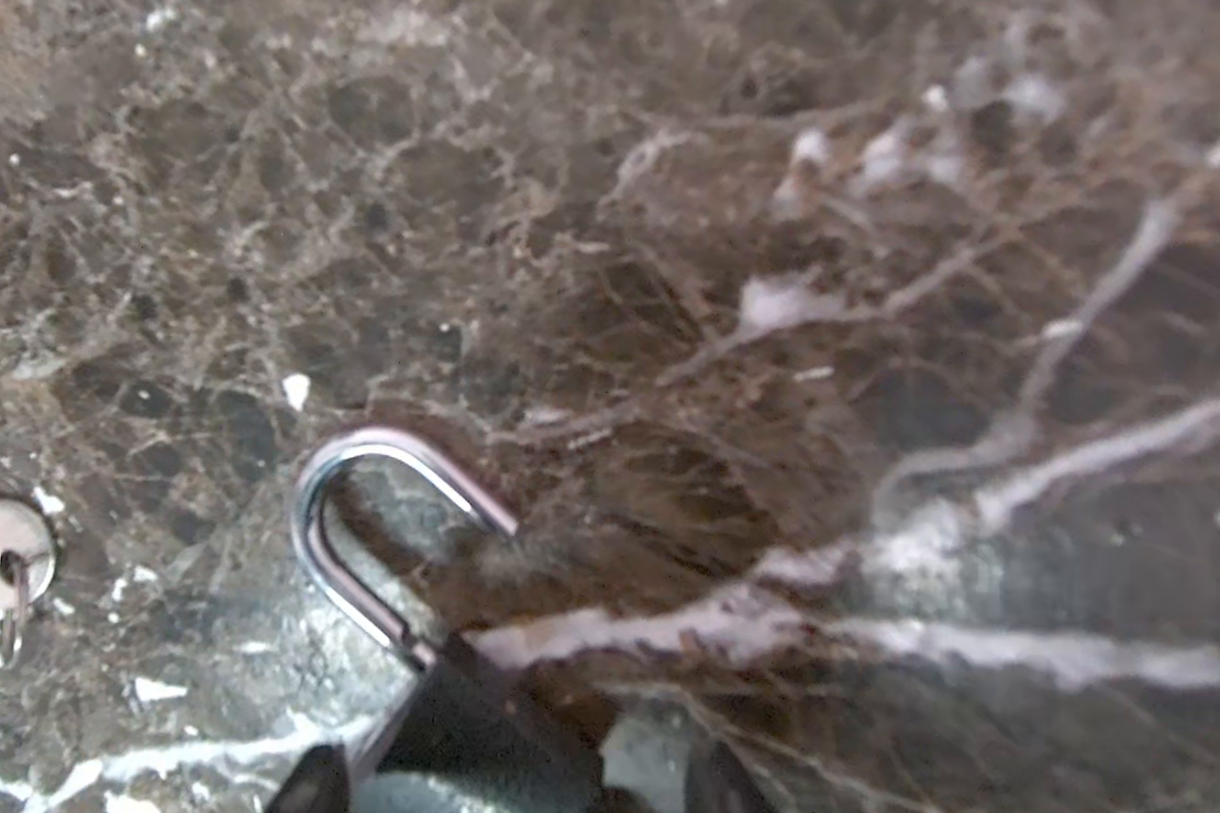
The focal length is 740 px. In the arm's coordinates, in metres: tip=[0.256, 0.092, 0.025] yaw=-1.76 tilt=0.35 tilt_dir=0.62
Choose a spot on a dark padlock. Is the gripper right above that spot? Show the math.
Dark padlock: at (477, 777)
Spot straight below the gripper: (515, 754)
Offset right in the image ≈ -0.005 m
Offset up in the image ≈ -0.003 m
Image right, in the arm's axes = (cos(yaw), sin(yaw)) = (cos(-1.76), sin(-1.76)) = (-0.188, -0.982)
Image up, in the arm's axes = (-sin(yaw), cos(yaw)) = (0.982, -0.188)
Move = offset right × image right + offset up × image up = -0.005 × (-0.188, -0.982) + (-0.003) × (0.982, -0.188) = (-0.002, 0.005) m
Target = tip + move = (0.256, 0.092) + (-0.002, 0.005) = (0.254, 0.097) m
Length of the move = √((-0.002)² + 0.005²) = 0.005 m
Lined up (within 0.02 m)? 0.005 < 0.02, so yes
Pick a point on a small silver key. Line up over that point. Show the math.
Small silver key: at (0, 530)
Spot straight below the gripper: (515, 754)
Offset right in the image ≈ -0.092 m
Offset up in the image ≈ 0.017 m
Image right, in the arm's axes = (cos(yaw), sin(yaw)) = (cos(-1.76), sin(-1.76)) = (-0.188, -0.982)
Image up, in the arm's axes = (-sin(yaw), cos(yaw)) = (0.982, -0.188)
Move = offset right × image right + offset up × image up = -0.092 × (-0.188, -0.982) + 0.017 × (0.982, -0.188) = (0.034, 0.087) m
Target = tip + move = (0.256, 0.092) + (0.034, 0.087) = (0.290, 0.179) m
Length of the move = √(0.034² + 0.087²) = 0.093 m
Lined up before the move (within 0.02 m)? 0.093 ≥ 0.02, so no
